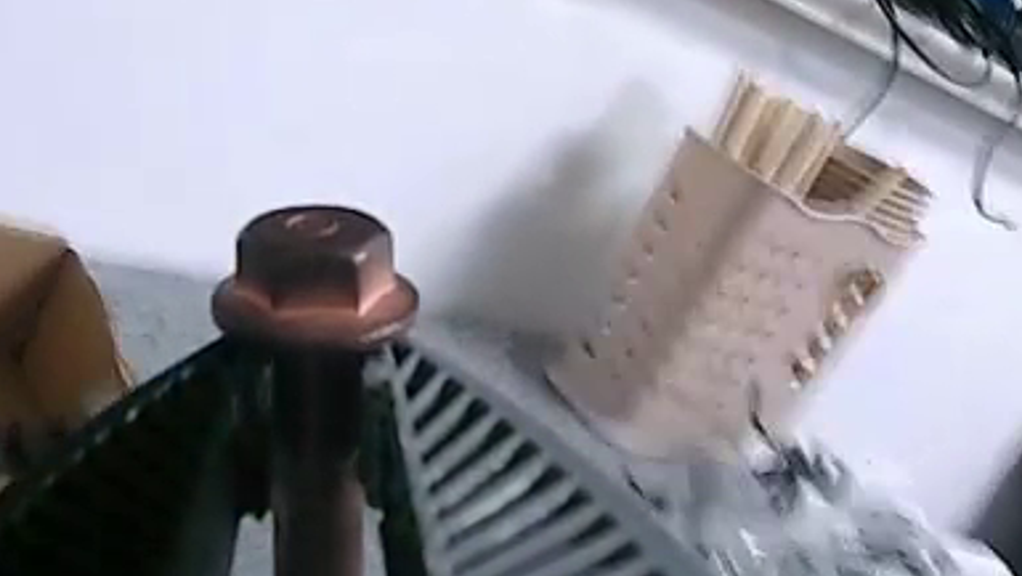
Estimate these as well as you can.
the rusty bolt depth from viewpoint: 12 centimetres
